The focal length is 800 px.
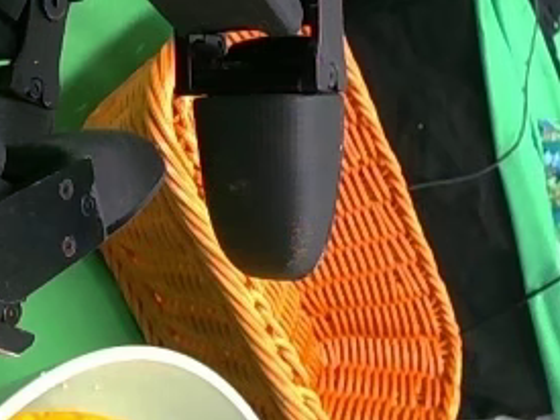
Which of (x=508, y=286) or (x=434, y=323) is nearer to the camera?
(x=434, y=323)

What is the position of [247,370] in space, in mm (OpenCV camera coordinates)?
(-14, 65, 334)

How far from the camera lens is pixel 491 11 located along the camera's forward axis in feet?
2.761

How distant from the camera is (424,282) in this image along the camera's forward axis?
1.652ft

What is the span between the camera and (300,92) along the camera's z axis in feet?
0.488

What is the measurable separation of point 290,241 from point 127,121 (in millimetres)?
167

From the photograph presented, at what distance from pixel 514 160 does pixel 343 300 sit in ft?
1.522

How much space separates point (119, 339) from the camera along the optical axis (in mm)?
362

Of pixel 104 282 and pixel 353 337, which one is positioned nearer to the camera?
pixel 104 282

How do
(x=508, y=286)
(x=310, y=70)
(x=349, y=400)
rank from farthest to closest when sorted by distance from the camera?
(x=508, y=286)
(x=349, y=400)
(x=310, y=70)

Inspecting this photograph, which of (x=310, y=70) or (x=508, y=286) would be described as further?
(x=508, y=286)

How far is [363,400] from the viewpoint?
0.497 meters

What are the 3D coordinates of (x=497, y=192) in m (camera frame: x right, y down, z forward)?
(0.246, -0.021, 0.921)

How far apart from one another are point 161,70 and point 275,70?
144 mm

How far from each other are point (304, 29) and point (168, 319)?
0.234 metres

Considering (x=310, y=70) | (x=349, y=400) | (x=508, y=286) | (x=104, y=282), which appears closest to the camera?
(x=310, y=70)

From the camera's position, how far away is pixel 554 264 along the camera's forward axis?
0.959 meters

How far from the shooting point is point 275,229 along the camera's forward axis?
15.4 cm

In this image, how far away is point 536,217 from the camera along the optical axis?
0.931 m

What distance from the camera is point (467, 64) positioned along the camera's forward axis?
84.8 centimetres

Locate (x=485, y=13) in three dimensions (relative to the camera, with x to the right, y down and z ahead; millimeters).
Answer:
(215, -206, 827)

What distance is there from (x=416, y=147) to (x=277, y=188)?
784mm

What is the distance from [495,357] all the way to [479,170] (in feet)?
0.893
